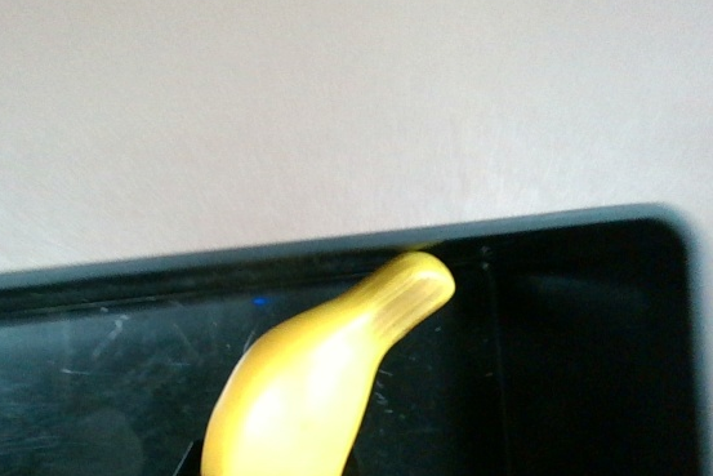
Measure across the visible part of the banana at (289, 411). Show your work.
True span ~ 3.6 cm
Endpoints: (226, 384), (354, 439)
Span in pixels = sqrt((354 - 226)**2 + (439 - 384)**2) = 139 px
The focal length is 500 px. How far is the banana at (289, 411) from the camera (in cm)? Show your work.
Depth = focal length * true span / span in pixels = 500 * 3.6 / 139 = 12.9 cm
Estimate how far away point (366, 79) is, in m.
0.214
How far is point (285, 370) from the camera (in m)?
0.126
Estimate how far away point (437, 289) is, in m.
0.132
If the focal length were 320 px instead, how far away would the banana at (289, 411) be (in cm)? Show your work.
Depth = focal length * true span / span in pixels = 320 * 3.6 / 139 = 8.3 cm
